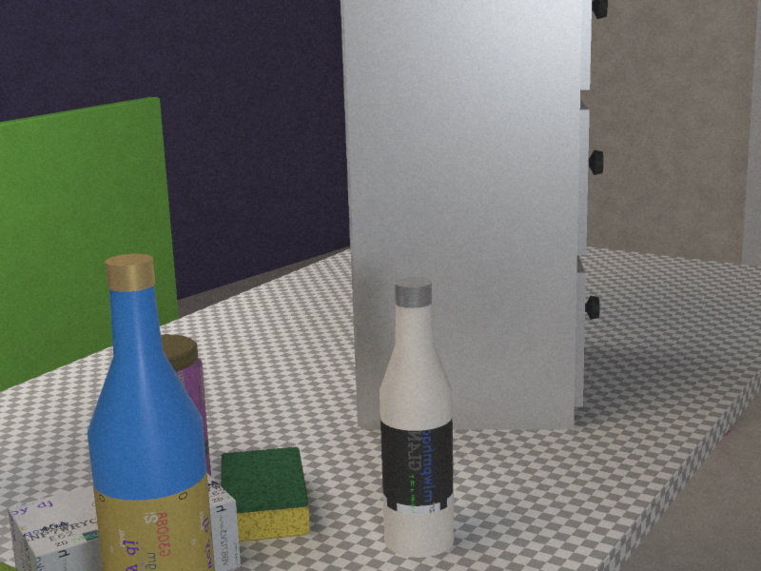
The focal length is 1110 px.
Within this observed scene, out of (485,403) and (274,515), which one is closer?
(274,515)

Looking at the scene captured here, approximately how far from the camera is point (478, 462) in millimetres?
1099

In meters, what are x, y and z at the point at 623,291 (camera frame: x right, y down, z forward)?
(0.358, 0.009, 1.635)

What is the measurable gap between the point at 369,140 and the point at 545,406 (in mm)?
334

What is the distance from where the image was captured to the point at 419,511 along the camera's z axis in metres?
0.917

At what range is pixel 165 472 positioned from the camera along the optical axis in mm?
718

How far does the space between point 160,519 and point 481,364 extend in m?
0.502

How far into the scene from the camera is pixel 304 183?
521.0cm

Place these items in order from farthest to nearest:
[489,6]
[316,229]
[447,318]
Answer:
1. [316,229]
2. [447,318]
3. [489,6]

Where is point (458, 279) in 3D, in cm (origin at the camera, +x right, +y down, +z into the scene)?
(8.0, -0.6, 113.1)

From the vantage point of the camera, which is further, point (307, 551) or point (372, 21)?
point (372, 21)

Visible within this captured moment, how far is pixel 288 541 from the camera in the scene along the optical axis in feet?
3.157

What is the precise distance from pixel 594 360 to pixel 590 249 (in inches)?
21.10

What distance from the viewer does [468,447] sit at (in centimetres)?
113.3

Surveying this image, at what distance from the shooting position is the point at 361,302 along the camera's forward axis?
1.145 meters

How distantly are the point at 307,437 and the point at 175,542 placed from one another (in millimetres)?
441

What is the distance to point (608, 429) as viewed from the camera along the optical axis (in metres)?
1.165
